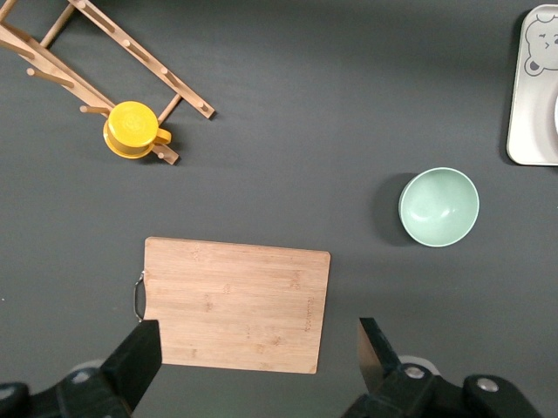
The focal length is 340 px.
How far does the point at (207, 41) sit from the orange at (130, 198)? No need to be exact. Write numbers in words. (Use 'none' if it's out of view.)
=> none
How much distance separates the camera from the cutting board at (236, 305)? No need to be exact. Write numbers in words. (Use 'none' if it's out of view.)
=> six hundred nineteen millimetres
